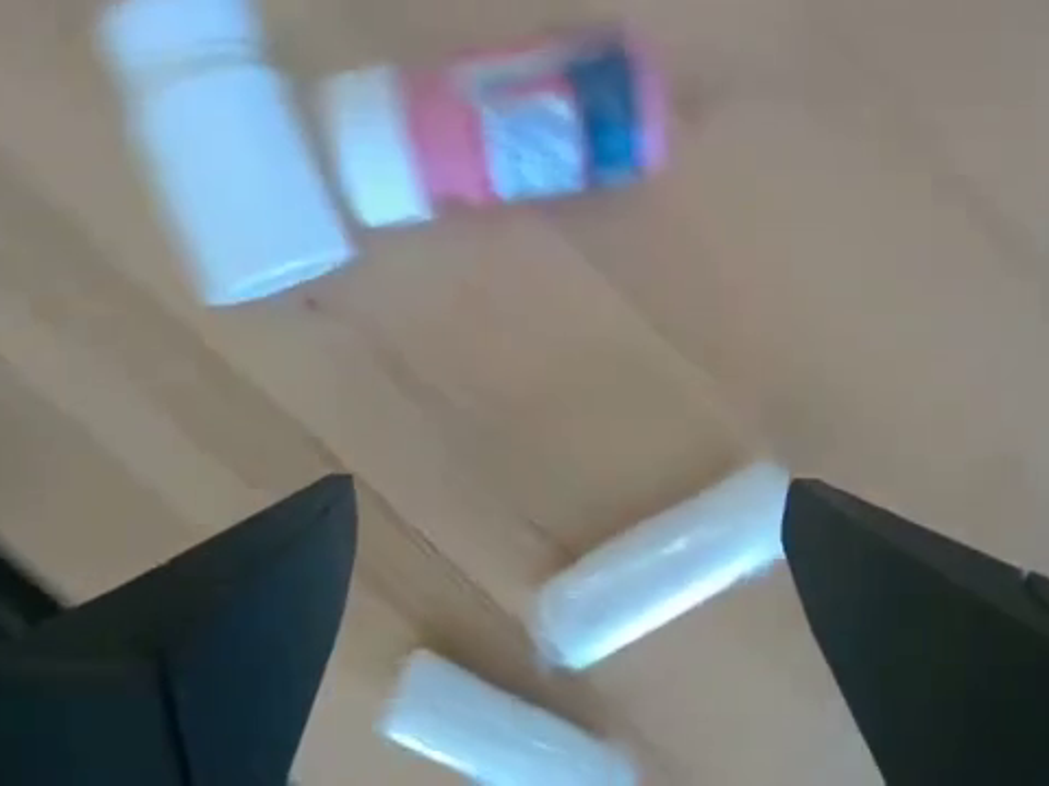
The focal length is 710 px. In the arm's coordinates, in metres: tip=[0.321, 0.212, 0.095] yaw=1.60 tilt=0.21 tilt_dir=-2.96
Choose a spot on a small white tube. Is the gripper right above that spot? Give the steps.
Small white tube: at (665, 566)
Where the gripper would land: (559, 402)
Offset right in the image: about 0.030 m
Offset up in the image: about -0.044 m
Image right, in the arm's axes = (cos(yaw), sin(yaw)) = (cos(1.60), sin(1.60)) = (-0.029, 1.000)
Image up, in the arm's axes = (-sin(yaw), cos(yaw)) = (-1.000, -0.029)
Move = offset right * image right + offset up * image up = 0.030 * (-0.029, 1.000) + (-0.044) * (-1.000, -0.029) = (0.043, 0.031) m
Goal = tip + move = (0.321, 0.212) + (0.043, 0.031) = (0.364, 0.243) m
Length of the move = sqrt(0.043^2 + 0.031^2) = 0.053 m
Lined up (within 0.02 m)? 0.053 >= 0.02, so no
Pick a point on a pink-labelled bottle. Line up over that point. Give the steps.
Pink-labelled bottle: at (490, 127)
Where the gripper would land: (559, 402)
Offset right in the image: about -0.018 m
Offset up in the image: about 0.070 m
Image right, in the arm's axes = (cos(yaw), sin(yaw)) = (cos(1.60), sin(1.60)) = (-0.029, 1.000)
Image up, in the arm's axes = (-sin(yaw), cos(yaw)) = (-1.000, -0.029)
Move = offset right * image right + offset up * image up = -0.018 * (-0.029, 1.000) + 0.070 * (-1.000, -0.029) = (-0.069, -0.020) m
Goal = tip + move = (0.321, 0.212) + (-0.069, -0.020) = (0.252, 0.192) m
Length of the move = sqrt((-0.069)^2 + (-0.020)^2) = 0.072 m
Lined up before moving (within 0.02 m)? 0.072 >= 0.02, so no
